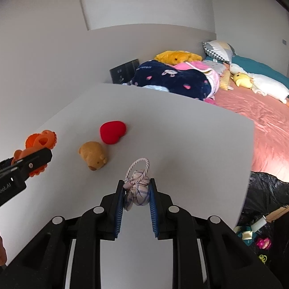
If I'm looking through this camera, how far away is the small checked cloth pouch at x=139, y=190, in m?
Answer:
0.112m
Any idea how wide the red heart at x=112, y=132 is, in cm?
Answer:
4.6cm
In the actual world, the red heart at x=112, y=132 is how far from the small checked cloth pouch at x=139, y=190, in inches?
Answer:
5.2in
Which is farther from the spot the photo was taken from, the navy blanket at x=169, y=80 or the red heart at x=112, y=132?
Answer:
The navy blanket
